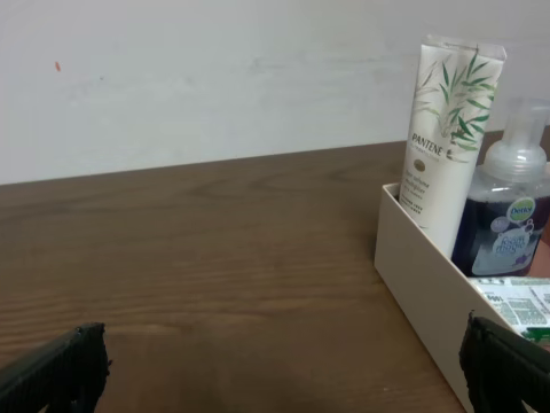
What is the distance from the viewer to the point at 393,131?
63.3 cm

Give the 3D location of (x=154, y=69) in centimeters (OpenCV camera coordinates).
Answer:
(-17.3, -19.6, 53.1)

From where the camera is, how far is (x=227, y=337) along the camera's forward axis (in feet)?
1.009

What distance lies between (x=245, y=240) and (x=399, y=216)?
18.8 cm

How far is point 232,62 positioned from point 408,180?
356 mm

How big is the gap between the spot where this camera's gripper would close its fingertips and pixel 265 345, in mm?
218

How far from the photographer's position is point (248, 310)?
0.333m

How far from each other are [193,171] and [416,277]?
0.402 metres

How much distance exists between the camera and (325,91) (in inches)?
22.90

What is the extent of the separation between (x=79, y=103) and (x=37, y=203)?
156 mm

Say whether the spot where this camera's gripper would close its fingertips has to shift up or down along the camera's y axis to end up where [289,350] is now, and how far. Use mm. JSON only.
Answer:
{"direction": "down", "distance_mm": 80}

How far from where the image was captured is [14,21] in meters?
0.480

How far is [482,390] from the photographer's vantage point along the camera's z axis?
3.37 inches

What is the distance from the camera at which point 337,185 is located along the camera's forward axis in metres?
0.524

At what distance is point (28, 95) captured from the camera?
52.7cm

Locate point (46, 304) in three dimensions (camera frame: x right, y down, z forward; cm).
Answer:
(-21.8, 9.4, 35.3)

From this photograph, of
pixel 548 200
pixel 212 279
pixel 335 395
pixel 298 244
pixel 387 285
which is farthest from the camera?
pixel 298 244

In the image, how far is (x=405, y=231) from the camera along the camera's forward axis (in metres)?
0.288

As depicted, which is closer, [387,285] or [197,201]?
[387,285]

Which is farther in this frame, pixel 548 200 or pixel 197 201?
pixel 197 201

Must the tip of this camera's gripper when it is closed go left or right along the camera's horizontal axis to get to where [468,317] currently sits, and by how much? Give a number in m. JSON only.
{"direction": "right", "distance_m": 0.116}

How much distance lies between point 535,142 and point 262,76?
38.2 centimetres

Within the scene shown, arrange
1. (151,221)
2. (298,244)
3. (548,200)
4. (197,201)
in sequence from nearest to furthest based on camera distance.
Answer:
1. (548,200)
2. (298,244)
3. (151,221)
4. (197,201)

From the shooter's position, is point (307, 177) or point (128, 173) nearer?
point (307, 177)

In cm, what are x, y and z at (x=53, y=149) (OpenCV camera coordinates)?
(-34.1, -8.7, 57.0)

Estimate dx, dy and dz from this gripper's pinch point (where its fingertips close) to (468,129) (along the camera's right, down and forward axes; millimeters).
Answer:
(124, -83, 141)

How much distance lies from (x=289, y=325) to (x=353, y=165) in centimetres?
32.6
